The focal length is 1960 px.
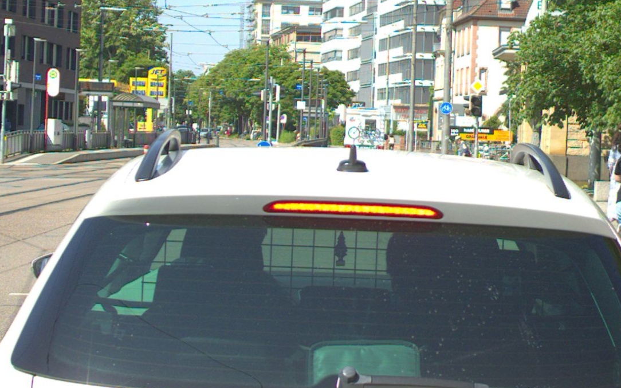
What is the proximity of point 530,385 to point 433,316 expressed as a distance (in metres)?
0.25

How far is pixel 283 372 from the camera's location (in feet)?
12.5

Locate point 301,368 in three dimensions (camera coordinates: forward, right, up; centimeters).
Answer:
(381, -2, -33)

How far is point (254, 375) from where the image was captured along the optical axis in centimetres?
379

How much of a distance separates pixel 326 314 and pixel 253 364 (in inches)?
6.5

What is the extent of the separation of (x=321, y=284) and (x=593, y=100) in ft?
159

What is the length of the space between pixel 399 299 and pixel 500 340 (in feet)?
0.75

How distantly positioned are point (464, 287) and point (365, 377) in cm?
26

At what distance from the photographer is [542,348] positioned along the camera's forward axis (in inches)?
149

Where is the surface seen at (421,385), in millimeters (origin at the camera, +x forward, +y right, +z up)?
(3748, 213, -364)

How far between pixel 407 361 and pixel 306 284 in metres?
0.26

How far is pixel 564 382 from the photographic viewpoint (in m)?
3.70

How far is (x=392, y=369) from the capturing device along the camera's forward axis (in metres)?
3.77

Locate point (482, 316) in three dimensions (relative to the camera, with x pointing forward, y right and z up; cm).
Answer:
(376, 33, -23)

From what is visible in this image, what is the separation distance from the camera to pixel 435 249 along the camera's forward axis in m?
3.97

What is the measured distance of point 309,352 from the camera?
365cm

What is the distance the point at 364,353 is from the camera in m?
3.77

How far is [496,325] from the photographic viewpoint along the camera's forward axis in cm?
383
